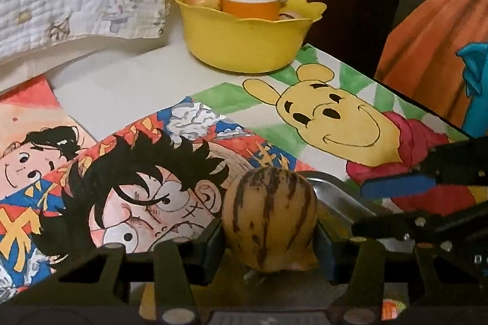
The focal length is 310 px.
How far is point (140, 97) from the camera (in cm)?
34.6
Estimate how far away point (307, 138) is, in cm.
33.9
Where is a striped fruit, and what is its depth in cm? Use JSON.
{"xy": [269, 212], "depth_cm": 13.4}
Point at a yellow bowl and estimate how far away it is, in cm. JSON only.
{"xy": [227, 43], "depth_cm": 36.2}
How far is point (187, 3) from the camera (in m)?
0.371
